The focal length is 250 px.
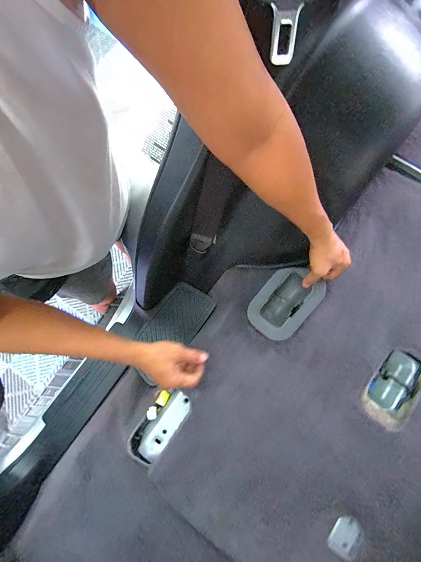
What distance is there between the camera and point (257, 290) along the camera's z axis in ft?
1.837

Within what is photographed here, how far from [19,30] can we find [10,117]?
0.053m

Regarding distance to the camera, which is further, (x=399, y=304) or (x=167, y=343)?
(x=399, y=304)

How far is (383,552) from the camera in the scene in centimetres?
44.7

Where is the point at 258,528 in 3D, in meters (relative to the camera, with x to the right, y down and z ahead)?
(0.088, 0.453, 0.465)

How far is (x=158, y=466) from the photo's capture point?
0.527 m

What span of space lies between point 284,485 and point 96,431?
0.497 metres

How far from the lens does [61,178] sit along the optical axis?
25.0 cm

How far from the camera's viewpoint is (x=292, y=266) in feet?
1.750

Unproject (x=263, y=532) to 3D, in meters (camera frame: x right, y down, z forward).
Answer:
(0.096, 0.458, 0.463)

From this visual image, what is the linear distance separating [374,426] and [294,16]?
628mm

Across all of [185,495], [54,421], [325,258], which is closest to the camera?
[325,258]

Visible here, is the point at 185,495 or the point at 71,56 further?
the point at 185,495

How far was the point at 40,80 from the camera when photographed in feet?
0.594

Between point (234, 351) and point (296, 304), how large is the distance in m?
0.169

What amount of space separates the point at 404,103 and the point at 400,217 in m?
0.222

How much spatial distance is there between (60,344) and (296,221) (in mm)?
424

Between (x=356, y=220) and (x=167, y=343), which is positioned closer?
(x=167, y=343)

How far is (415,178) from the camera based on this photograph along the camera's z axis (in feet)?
1.837

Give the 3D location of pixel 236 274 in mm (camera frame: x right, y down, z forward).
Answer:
(60, -14, 592)

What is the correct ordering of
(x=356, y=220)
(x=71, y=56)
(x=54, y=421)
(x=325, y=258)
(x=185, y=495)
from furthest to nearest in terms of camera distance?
1. (x=54, y=421)
2. (x=356, y=220)
3. (x=185, y=495)
4. (x=325, y=258)
5. (x=71, y=56)

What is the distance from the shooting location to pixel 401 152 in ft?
1.868

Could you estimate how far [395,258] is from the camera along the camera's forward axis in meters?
0.548
